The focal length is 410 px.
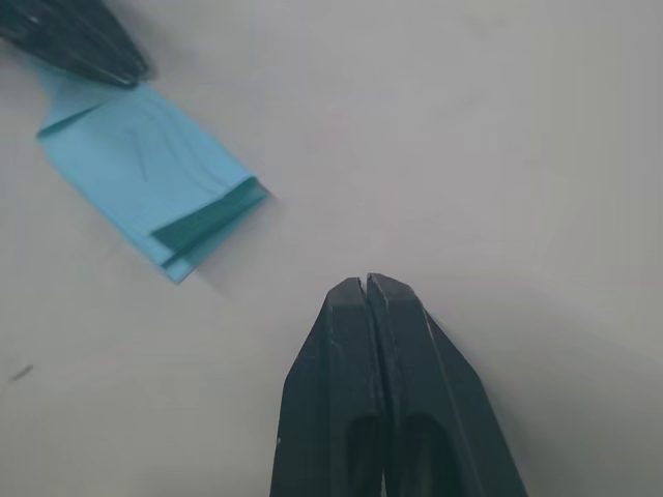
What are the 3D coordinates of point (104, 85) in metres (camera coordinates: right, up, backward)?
(-0.078, 0.055, -0.137)

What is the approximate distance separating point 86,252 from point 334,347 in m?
0.094

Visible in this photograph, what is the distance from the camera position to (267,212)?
4.45 inches

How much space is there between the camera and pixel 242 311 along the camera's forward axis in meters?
0.107

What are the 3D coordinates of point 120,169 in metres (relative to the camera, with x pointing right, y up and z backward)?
(-0.064, 0.023, -0.121)

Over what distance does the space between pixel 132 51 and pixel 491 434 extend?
0.151 meters

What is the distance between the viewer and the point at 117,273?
0.117 metres

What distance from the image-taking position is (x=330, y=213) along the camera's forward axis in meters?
0.110

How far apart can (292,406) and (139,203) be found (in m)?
0.079

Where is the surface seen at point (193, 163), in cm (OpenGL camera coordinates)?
(-4.1, 2.4, -11.8)

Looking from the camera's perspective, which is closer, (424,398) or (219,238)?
(424,398)

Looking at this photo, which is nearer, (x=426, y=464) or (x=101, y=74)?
(x=426, y=464)

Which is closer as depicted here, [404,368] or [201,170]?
[404,368]

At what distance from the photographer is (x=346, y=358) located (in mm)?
66

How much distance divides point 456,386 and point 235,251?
0.228ft

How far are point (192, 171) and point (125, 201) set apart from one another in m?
0.020

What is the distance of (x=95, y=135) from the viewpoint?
0.130 m

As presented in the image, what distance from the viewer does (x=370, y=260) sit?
0.104 meters

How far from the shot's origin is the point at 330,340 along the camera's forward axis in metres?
0.069

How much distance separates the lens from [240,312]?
0.107 meters

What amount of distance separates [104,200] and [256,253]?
0.157 ft
